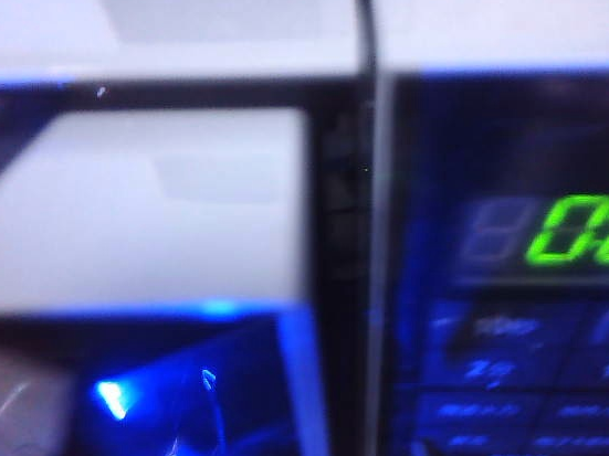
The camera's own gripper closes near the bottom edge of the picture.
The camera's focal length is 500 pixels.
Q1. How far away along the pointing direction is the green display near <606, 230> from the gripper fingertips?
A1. 0.3 in

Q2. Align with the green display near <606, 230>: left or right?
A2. Right

